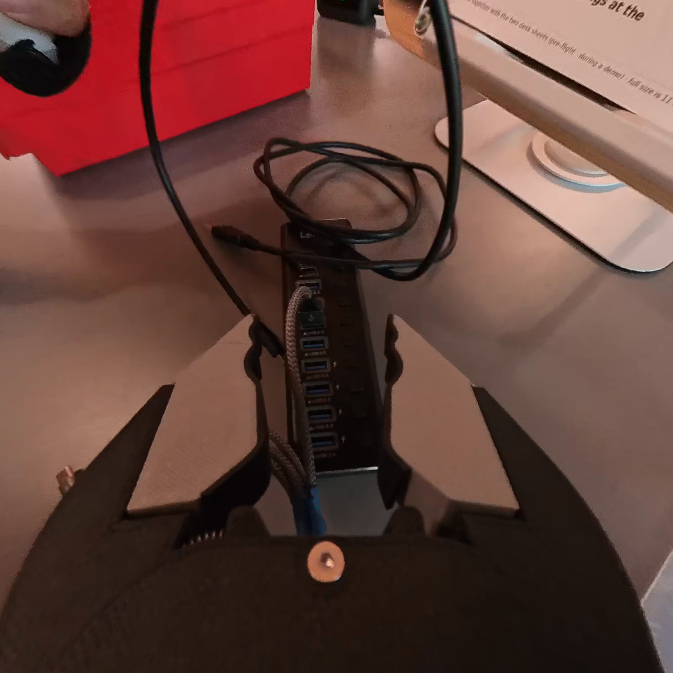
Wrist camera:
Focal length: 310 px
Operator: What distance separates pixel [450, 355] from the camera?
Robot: about 20.3 cm
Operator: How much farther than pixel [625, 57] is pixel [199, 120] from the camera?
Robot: about 13.5 cm
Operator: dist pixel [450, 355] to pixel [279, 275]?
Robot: about 12.9 cm
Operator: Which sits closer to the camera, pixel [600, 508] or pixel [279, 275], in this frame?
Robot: pixel [600, 508]
